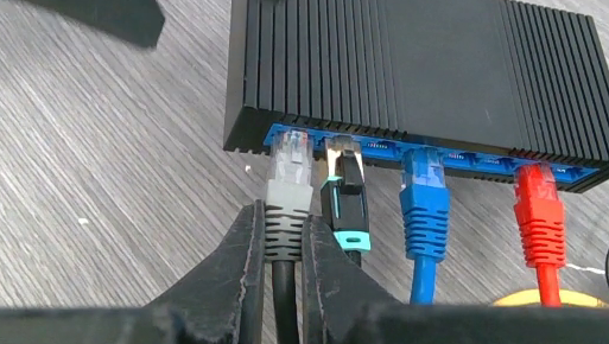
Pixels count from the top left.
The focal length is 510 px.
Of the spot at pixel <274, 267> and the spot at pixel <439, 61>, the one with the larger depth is the spot at pixel <439, 61>.
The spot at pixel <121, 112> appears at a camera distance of nine inches.
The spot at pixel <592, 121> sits seven inches from the camera.
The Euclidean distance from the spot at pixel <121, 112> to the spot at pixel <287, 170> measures five inches.
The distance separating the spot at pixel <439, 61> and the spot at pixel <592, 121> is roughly two inches.
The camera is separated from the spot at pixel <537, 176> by seven inches.
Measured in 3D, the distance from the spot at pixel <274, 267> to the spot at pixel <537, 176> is four inches.
